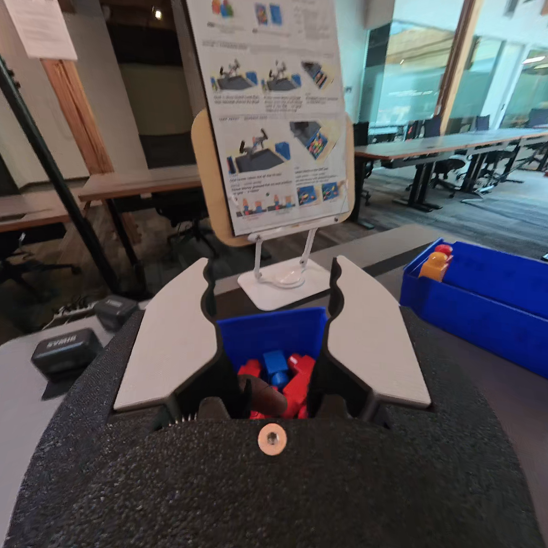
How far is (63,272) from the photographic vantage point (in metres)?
2.057

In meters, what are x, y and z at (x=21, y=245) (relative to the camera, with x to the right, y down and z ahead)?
(-1.316, -0.155, 1.234)

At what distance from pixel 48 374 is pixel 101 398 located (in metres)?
0.452

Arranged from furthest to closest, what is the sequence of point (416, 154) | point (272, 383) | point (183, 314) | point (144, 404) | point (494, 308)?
point (416, 154), point (494, 308), point (272, 383), point (183, 314), point (144, 404)

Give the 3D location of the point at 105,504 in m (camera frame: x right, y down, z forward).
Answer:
(-0.030, 0.040, 0.042)

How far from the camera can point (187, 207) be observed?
183.7cm

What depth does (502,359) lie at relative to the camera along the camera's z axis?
39.7cm

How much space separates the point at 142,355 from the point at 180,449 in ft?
0.111

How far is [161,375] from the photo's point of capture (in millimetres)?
67

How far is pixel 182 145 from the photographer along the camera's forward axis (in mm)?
2134

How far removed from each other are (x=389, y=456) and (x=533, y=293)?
0.657m

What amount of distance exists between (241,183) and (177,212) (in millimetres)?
1607

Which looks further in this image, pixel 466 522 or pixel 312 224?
pixel 312 224

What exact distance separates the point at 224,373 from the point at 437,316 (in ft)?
1.622

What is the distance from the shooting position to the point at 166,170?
1865mm

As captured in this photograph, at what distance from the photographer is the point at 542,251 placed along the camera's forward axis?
2088 mm

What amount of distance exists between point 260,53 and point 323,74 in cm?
13.1

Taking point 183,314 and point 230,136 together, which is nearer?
point 183,314

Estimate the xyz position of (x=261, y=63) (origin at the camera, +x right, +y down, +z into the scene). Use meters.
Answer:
(-0.022, -0.358, 0.402)

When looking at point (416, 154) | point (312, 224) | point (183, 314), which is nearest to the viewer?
point (183, 314)

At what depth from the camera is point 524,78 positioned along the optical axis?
4.778 m

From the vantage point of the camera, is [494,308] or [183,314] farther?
[494,308]

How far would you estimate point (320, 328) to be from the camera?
0.373 meters
